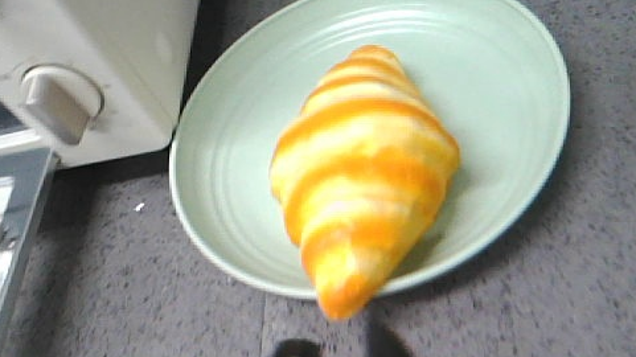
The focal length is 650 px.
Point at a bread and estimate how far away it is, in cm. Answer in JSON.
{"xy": [364, 163], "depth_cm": 25.3}
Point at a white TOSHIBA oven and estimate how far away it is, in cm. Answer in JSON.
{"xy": [53, 17], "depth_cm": 26.8}
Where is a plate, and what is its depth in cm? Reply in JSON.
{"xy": [484, 62], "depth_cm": 33.2}
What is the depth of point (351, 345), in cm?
28.0
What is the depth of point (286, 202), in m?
0.270
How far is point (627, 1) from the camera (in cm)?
33.7
